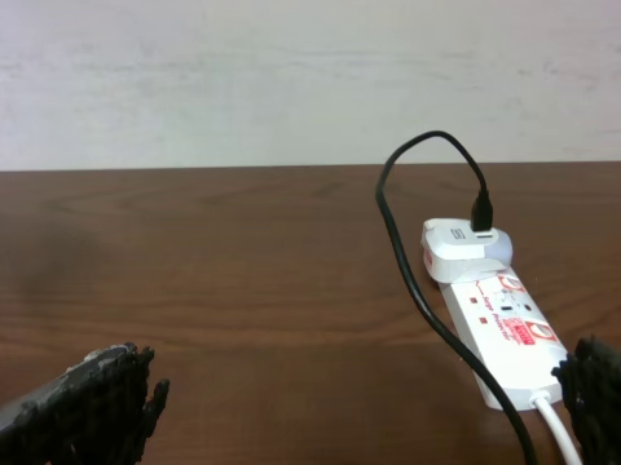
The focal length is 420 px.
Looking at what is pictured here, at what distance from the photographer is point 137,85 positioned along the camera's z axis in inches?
22.33

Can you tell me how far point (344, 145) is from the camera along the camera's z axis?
23.66 inches

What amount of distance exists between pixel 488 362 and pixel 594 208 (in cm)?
32.3

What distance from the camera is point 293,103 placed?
572 millimetres

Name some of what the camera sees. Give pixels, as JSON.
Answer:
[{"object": "black cable", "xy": [412, 286]}, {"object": "white lead", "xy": [556, 433]}]

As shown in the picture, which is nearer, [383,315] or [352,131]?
[383,315]

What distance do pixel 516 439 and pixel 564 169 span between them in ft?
1.53

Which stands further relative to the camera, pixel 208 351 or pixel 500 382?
pixel 208 351

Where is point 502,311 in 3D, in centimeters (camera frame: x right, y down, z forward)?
(14.4, 6.0, 30.3)

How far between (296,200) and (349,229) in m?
0.09

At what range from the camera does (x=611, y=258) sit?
389 mm

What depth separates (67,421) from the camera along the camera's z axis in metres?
0.07

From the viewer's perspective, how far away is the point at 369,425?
25.9 cm

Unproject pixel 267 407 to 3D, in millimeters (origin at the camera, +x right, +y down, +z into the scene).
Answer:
(-28, 114, 276)

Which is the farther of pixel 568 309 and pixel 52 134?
pixel 52 134

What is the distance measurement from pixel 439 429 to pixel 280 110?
451 mm

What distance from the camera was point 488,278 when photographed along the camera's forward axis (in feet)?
1.10

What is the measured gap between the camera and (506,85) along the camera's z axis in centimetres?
54.8
